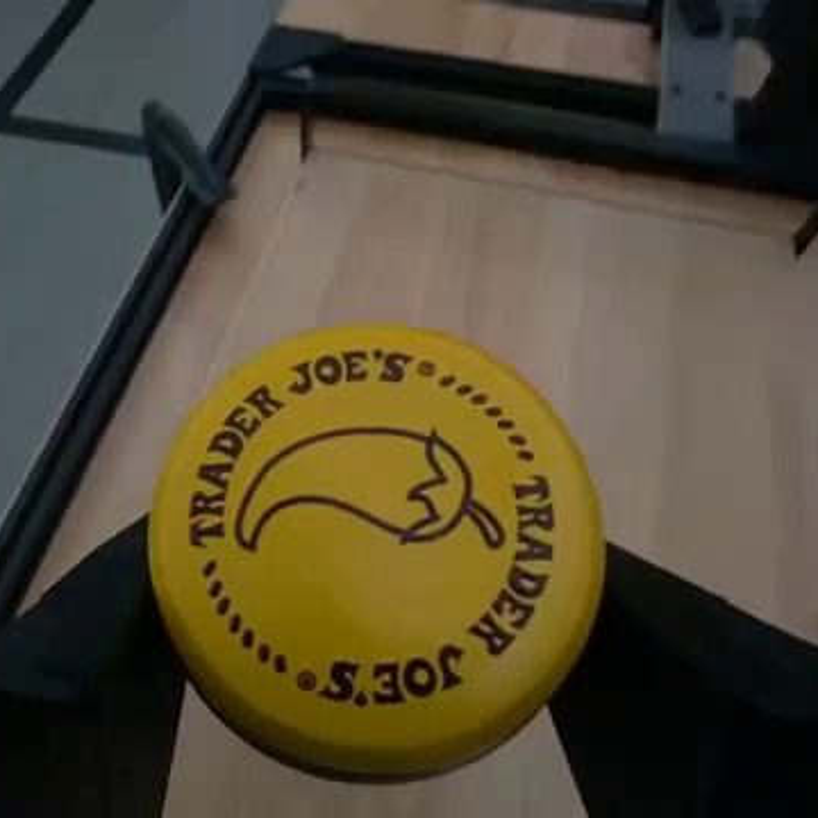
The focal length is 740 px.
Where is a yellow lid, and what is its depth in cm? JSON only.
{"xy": [380, 548], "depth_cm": 7.4}
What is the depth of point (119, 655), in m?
0.06
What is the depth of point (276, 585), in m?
0.07
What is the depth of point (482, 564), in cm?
7.3
